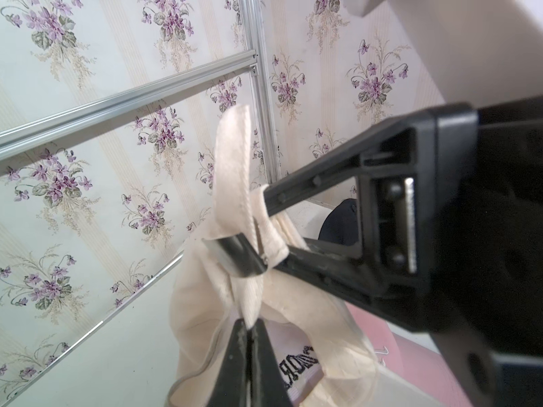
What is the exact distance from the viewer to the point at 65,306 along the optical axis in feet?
1.479

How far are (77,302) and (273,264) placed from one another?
0.598m

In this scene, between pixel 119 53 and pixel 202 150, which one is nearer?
pixel 119 53

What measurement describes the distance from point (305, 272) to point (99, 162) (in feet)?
1.712

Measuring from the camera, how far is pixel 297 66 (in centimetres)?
61.3

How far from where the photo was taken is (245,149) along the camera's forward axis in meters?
0.087

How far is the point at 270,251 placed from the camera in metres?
0.092

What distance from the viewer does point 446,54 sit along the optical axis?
0.279ft

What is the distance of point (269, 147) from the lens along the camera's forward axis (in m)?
0.795

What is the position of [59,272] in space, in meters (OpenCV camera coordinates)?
(-0.438, 0.133, 0.432)

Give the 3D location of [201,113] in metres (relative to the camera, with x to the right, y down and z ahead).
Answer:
(-0.188, -0.225, 0.591)

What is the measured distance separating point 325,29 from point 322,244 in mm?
582

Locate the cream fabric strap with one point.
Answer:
(231, 158)

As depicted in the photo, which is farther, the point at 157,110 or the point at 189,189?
the point at 189,189

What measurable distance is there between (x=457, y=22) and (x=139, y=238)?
63.2cm

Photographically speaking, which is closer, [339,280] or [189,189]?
[339,280]

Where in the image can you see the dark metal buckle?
[235, 258]

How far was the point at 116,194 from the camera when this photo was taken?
484 millimetres

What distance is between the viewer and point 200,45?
53.6 cm
